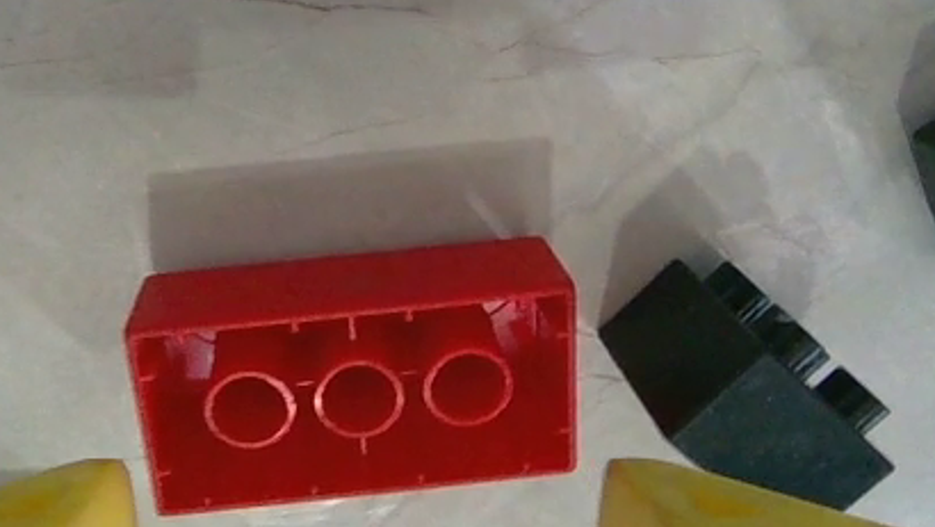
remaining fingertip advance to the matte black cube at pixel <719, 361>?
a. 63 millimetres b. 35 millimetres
b
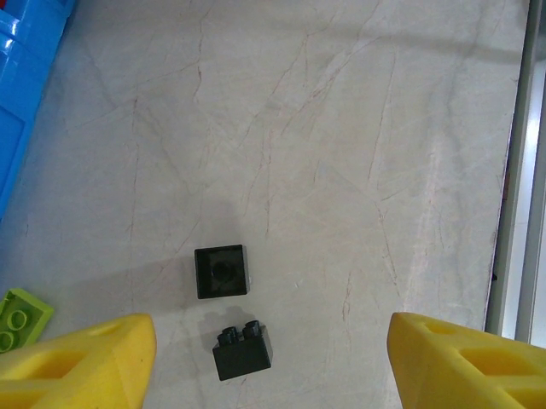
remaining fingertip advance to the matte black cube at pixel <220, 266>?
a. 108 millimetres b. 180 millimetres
a
